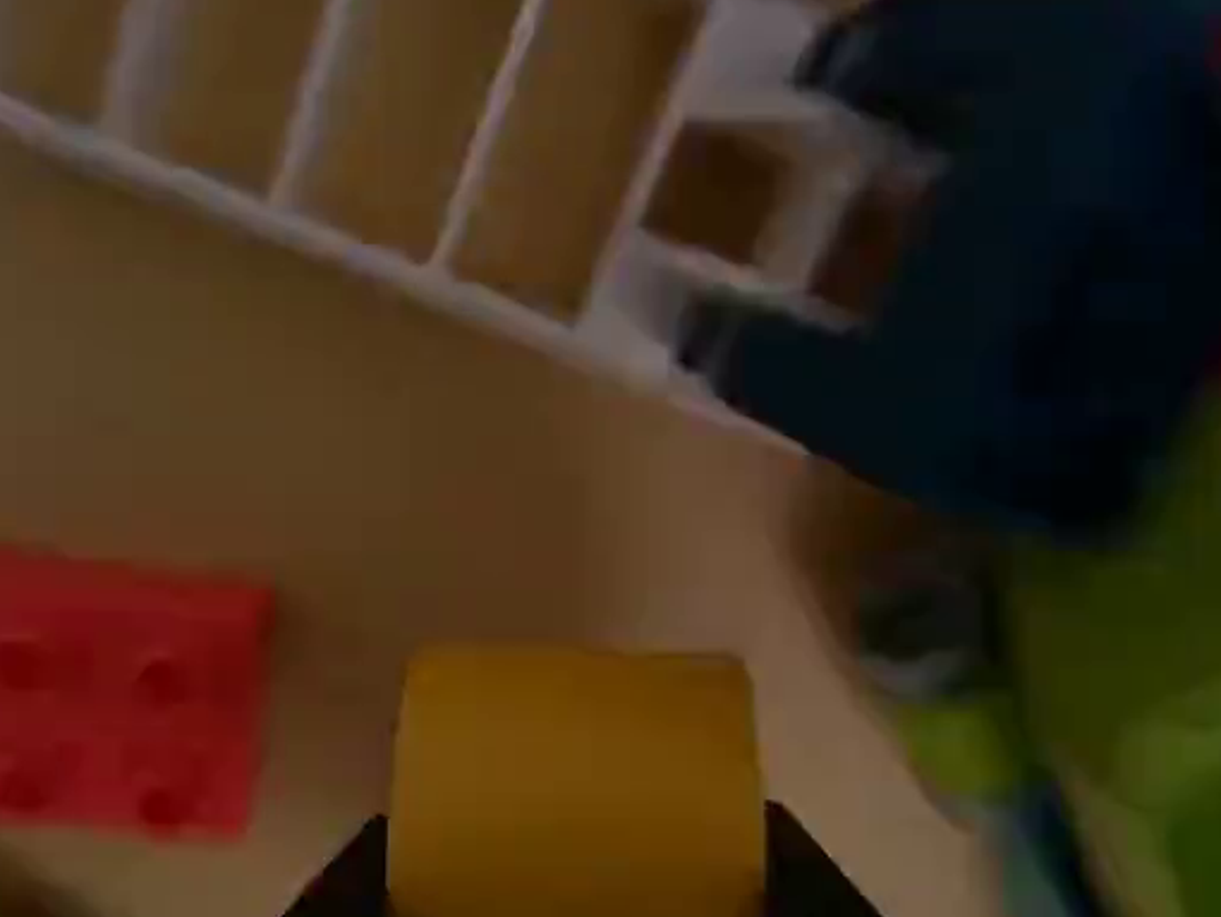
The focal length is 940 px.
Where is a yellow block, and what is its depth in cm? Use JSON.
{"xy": [578, 834], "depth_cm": 7.3}
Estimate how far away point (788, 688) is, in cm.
12.9
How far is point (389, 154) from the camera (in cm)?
10.1
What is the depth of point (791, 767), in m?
0.132
